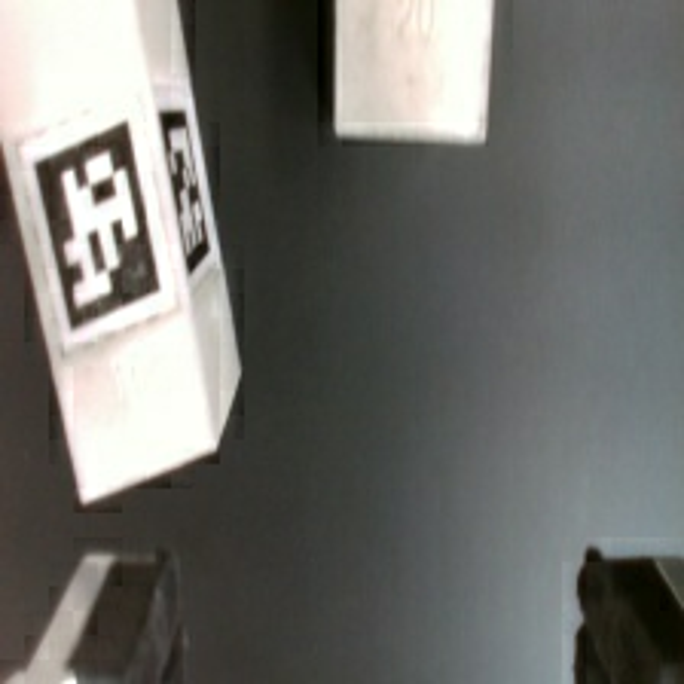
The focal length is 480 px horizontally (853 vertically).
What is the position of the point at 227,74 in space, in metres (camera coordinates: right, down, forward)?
(-0.030, -0.037, 0.122)

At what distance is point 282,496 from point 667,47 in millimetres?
125

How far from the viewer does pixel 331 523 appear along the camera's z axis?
0.141 metres

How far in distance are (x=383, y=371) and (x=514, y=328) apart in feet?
0.123

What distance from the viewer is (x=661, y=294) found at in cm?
13.7

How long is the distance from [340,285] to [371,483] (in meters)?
0.034

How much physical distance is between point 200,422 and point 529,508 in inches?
3.81

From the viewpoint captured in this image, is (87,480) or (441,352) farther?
(441,352)

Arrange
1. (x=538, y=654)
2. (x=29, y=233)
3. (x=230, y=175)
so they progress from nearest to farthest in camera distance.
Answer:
(x=29, y=233) < (x=230, y=175) < (x=538, y=654)

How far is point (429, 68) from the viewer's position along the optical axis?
9.4 cm

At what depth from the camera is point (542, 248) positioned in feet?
0.437

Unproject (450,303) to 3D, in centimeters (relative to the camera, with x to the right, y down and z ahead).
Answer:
(2.9, -0.5, 13.4)

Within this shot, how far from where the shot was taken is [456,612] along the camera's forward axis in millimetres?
147

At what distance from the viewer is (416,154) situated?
0.128m

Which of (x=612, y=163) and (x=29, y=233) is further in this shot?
(x=612, y=163)

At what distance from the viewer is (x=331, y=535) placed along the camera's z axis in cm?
14.2

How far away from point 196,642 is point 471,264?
0.332 ft

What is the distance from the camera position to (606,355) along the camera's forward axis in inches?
5.46

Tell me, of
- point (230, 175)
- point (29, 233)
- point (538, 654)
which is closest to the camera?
point (29, 233)

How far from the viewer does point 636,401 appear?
14.1 centimetres

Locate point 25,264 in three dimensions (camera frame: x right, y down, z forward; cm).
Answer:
(-8.4, -1.1, 12.6)

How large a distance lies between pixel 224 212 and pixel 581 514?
0.115 m
